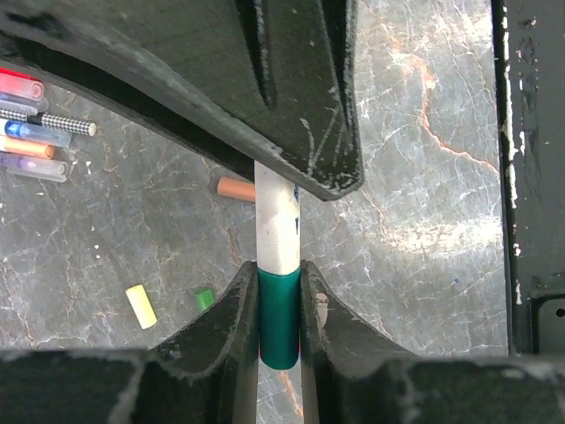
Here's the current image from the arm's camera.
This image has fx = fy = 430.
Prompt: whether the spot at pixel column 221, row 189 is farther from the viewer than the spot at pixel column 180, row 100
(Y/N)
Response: Y

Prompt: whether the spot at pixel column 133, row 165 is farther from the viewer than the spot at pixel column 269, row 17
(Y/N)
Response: Y

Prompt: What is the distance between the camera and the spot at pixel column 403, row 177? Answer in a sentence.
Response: Looking through the camera, the spot at pixel column 403, row 177 is about 29.8 centimetres away.

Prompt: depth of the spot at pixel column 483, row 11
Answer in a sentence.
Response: Relative to the camera, the spot at pixel column 483, row 11 sits at a depth of 28.2 centimetres.

